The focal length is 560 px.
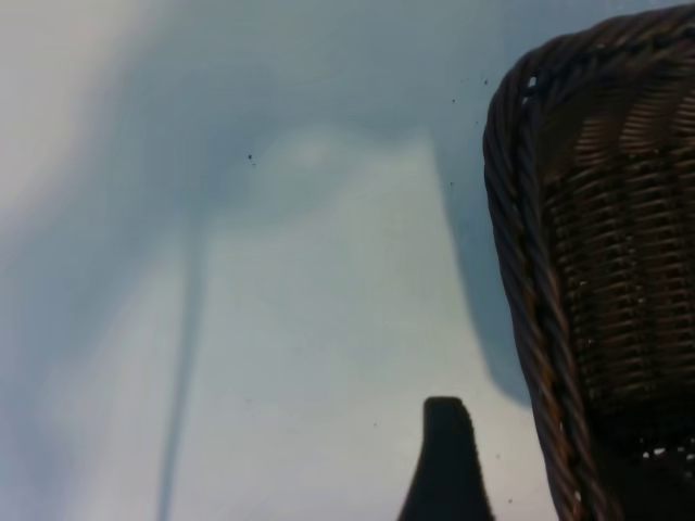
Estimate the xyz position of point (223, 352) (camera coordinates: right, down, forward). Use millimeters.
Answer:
(-74, 60, 315)

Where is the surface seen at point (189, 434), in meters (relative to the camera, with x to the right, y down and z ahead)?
(-0.092, 0.105, 0.314)

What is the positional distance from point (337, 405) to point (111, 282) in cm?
14.4

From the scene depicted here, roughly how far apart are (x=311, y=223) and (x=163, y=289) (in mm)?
90

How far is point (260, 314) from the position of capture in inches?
12.50

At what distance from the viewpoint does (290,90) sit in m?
0.32

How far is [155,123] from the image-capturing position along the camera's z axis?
12.43 inches

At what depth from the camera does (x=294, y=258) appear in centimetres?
32.0

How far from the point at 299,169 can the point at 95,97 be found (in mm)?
120

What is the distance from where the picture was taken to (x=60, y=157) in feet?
1.03

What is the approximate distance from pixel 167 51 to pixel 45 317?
163 mm

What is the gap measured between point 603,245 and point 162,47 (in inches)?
10.52

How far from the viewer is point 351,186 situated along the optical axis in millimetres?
324

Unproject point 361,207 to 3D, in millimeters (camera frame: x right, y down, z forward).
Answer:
(4, -22, 324)

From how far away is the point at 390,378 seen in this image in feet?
1.05

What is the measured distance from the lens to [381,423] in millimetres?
315

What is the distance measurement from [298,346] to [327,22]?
0.612 feet

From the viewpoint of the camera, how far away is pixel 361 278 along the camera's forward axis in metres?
0.32
